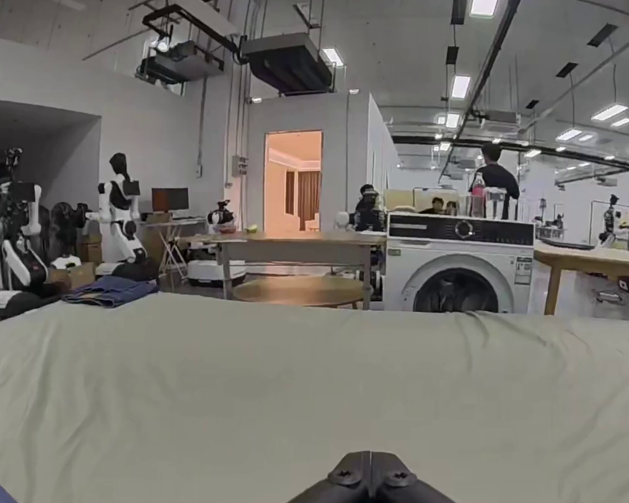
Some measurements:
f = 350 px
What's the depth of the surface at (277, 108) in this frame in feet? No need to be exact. approx. 21 feet
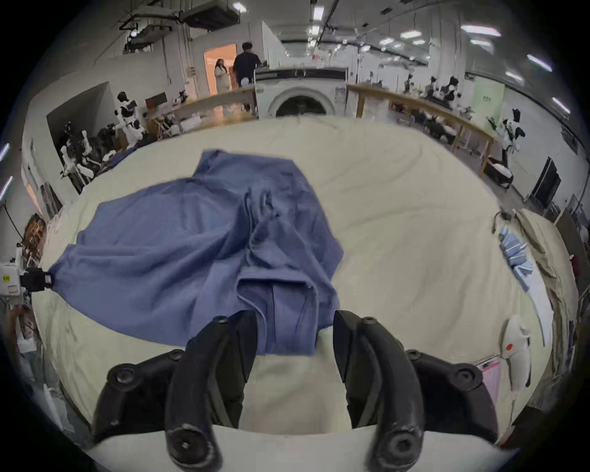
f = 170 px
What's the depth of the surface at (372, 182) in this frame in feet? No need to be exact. approx. 1 foot
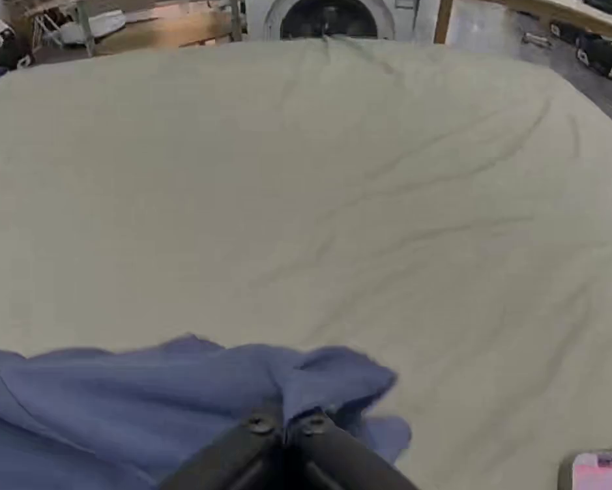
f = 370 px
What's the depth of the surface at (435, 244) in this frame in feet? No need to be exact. approx. 1 foot
